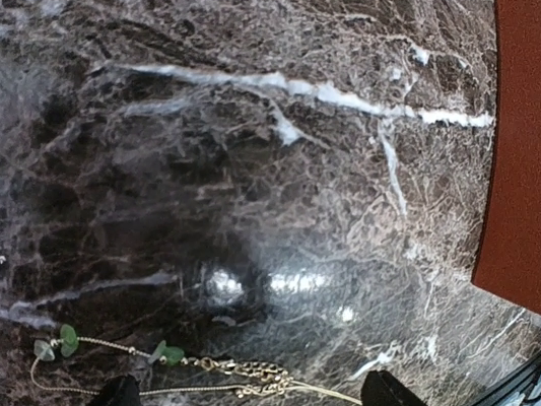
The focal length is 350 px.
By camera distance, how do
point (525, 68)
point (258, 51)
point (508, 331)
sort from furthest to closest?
1. point (508, 331)
2. point (525, 68)
3. point (258, 51)

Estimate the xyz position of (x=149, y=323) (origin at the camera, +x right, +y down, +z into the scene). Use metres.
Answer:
(-0.035, 0.035, 0.093)

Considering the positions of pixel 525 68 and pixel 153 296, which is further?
pixel 525 68

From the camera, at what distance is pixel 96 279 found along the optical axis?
83 mm

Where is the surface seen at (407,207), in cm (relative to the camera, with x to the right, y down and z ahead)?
(5.5, 0.2, 13.4)

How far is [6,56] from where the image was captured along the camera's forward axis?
6.1cm

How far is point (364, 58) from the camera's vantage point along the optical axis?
4.31 inches

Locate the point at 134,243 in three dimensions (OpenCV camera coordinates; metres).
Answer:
(-0.036, 0.011, 0.086)

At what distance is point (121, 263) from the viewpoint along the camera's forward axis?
86 millimetres

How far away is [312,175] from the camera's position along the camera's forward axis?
108 millimetres

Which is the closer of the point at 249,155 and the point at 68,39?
the point at 68,39

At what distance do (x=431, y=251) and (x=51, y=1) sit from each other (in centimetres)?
17.0

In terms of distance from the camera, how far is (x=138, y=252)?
0.287 feet

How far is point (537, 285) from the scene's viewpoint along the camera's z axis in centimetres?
13.9

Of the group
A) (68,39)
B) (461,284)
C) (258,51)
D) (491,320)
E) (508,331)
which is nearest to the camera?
(68,39)

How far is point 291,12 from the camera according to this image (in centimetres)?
9.4

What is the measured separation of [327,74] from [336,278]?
70 mm

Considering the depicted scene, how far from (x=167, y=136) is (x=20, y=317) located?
0.07 meters

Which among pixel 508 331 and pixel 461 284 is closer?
pixel 461 284

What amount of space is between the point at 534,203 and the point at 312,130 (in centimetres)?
12.9

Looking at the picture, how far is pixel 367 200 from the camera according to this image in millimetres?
122

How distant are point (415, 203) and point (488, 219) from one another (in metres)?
0.07

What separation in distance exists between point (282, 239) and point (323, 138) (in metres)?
0.03
